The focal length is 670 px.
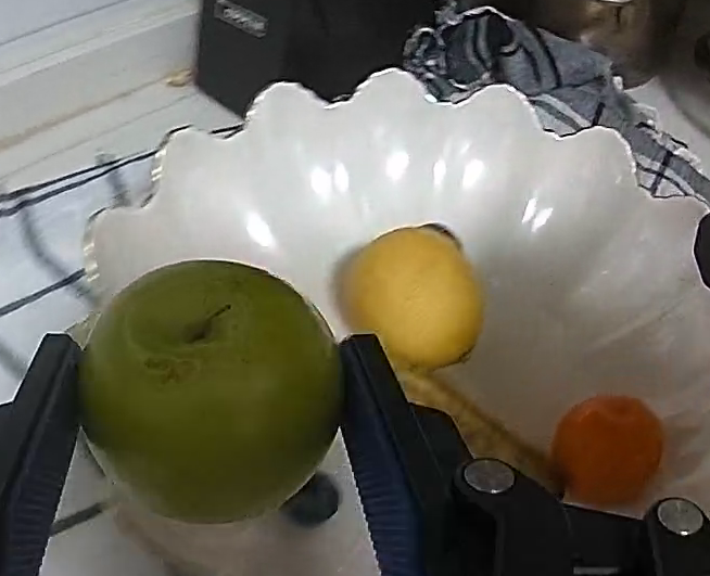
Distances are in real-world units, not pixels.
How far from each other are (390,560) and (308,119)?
0.897ft

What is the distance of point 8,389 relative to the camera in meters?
0.271

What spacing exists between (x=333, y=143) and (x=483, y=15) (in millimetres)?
209

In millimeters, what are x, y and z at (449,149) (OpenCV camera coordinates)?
(51, -71, 345)

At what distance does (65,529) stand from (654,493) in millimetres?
232

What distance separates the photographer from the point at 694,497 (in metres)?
0.223

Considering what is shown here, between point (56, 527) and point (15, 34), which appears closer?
point (56, 527)

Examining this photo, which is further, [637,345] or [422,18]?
[422,18]

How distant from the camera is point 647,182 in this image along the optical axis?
1.327 feet

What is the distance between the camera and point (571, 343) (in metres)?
0.317

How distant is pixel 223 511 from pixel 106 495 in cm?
16.7

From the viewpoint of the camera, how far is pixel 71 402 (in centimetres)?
10.1

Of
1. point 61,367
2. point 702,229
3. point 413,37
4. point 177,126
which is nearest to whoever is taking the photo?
point 61,367

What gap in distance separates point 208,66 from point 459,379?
26.3 cm

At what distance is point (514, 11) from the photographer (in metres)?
0.466

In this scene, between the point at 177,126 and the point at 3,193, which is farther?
the point at 177,126

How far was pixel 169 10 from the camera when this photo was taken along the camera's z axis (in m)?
0.418

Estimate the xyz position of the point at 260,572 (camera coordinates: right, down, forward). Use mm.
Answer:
(-26, 93, 202)

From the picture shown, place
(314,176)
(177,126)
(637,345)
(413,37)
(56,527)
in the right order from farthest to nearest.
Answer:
(413,37) → (177,126) → (314,176) → (637,345) → (56,527)

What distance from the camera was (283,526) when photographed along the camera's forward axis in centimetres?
23.9

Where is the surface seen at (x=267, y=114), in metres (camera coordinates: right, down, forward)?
(-0.042, -0.085, 0.320)

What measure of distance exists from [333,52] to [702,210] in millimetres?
235

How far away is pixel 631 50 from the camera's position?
0.462 metres
